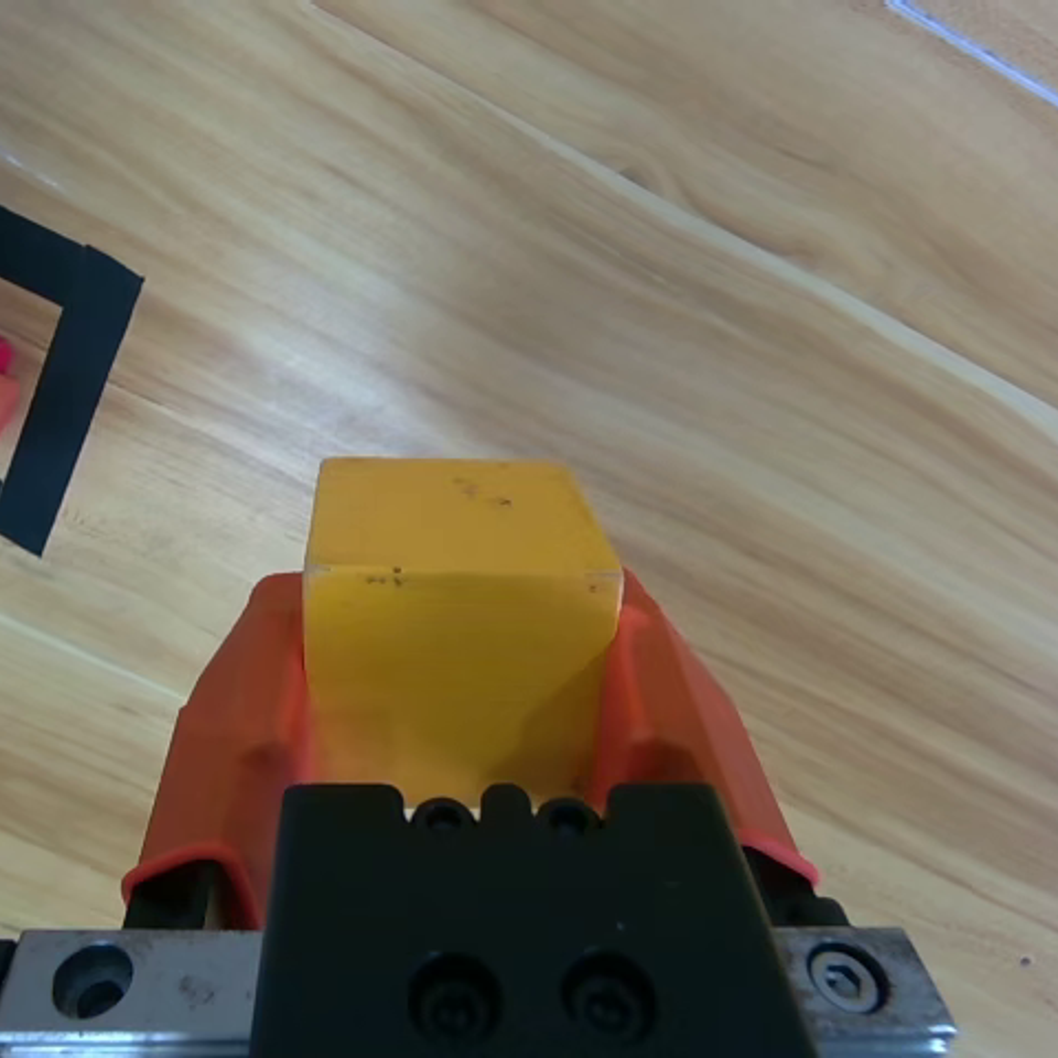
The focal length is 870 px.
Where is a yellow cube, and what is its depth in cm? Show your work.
Position in the image: (463, 578)
Edges: (304, 629), (612, 634)
Apparent size = sqrt((612 - 304)**2 + (634 - 629)**2) = 308 px
Real size ~ 4.2 cm
Depth = focal length * real size / apparent size = 870 * 4.2 / 308 = 11.9 cm
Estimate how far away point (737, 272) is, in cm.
24.9
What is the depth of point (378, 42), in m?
0.234
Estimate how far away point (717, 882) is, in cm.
7.3
